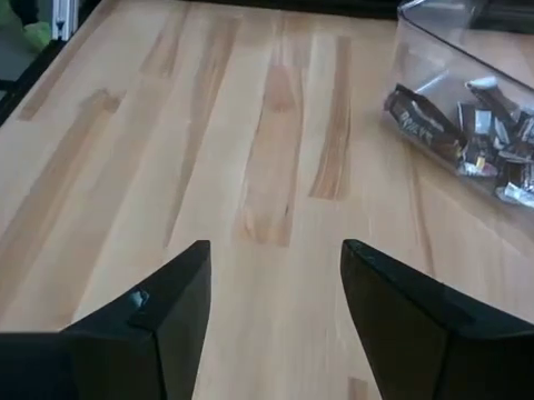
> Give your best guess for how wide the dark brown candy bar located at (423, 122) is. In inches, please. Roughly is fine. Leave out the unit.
1
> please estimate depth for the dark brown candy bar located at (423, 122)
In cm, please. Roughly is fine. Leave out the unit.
31
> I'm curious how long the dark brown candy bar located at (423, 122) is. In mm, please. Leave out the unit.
77
